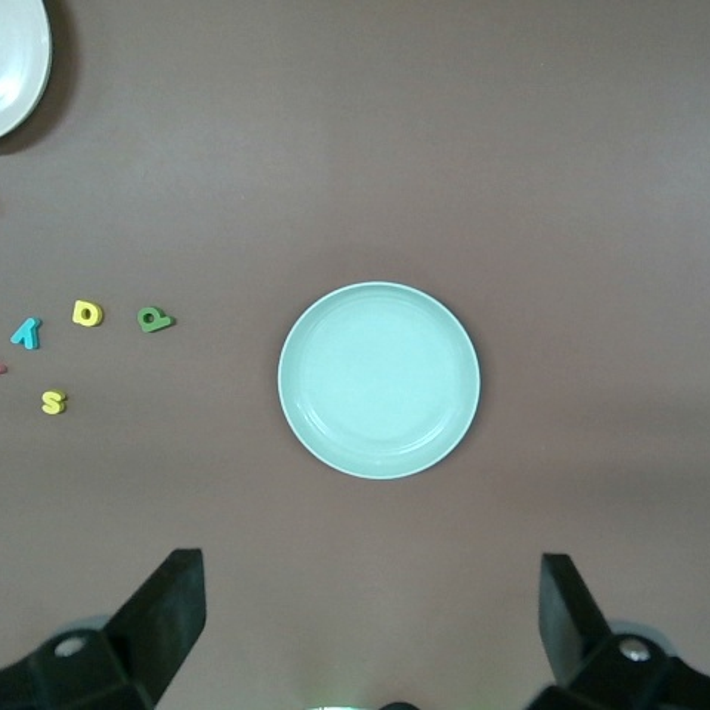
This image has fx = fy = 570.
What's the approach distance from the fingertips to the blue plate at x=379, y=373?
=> 0.422 metres more.
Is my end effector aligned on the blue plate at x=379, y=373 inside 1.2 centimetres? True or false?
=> False
